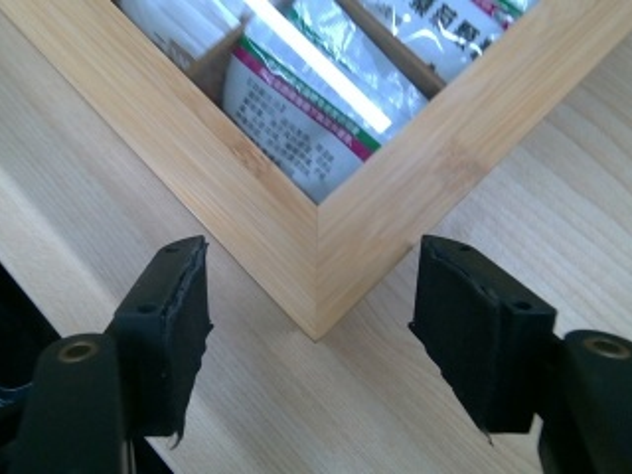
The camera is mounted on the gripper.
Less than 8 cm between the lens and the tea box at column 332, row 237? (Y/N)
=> N
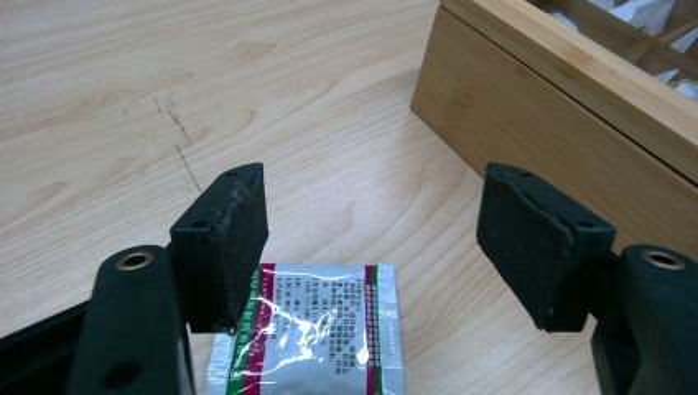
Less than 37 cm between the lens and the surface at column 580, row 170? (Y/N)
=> Y
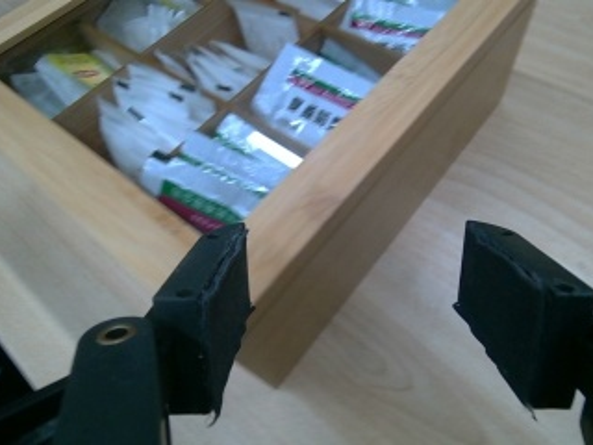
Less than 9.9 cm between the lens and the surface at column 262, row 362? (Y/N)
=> N
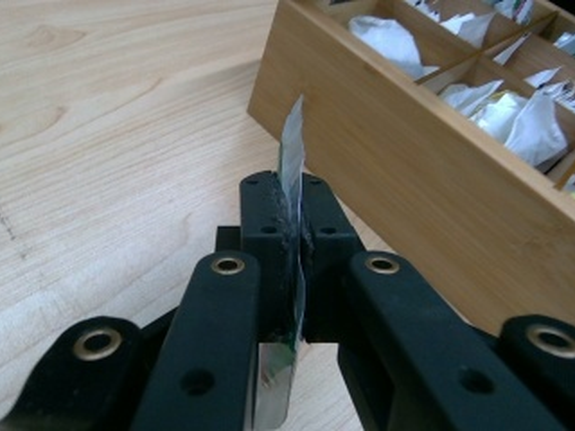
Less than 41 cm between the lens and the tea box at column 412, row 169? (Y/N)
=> Y
